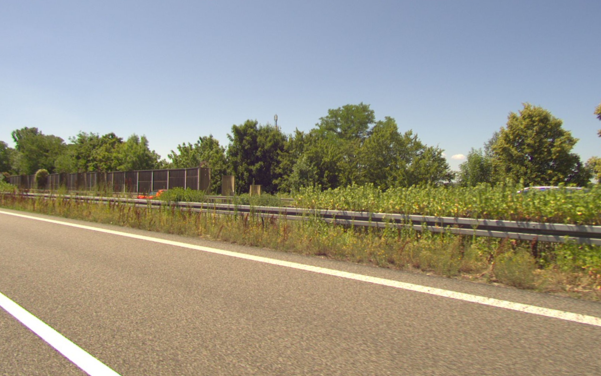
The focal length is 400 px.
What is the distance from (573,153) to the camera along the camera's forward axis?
27.2 metres

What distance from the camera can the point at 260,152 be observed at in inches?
1750

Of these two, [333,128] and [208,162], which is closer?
[333,128]

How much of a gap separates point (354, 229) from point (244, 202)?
3892mm

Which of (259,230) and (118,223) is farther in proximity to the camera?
(118,223)

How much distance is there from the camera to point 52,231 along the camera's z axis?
38.3 ft

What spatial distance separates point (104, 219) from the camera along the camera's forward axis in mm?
14294

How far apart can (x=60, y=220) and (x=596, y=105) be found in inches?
1237

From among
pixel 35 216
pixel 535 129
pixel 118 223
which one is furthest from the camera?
pixel 535 129

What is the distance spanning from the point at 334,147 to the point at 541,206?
106ft

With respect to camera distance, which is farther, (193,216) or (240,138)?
(240,138)

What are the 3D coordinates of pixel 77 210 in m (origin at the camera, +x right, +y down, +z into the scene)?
(-9.43, 0.89, 16.40)

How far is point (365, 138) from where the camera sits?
147 feet

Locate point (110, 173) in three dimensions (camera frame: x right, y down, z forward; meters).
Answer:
(-31.41, -2.40, 64.22)

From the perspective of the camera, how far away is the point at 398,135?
35.7 m

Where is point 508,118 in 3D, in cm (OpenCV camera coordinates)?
(1542, -501, 2971)

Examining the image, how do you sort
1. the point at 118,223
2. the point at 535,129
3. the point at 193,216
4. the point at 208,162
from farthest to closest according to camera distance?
1. the point at 208,162
2. the point at 535,129
3. the point at 118,223
4. the point at 193,216

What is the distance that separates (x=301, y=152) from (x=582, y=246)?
40.8 m

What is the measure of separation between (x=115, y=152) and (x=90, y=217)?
54.9m

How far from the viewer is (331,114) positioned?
44.2 metres

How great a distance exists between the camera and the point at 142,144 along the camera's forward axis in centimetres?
6486

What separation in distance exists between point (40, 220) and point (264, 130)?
32.6 metres

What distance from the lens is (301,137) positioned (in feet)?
139
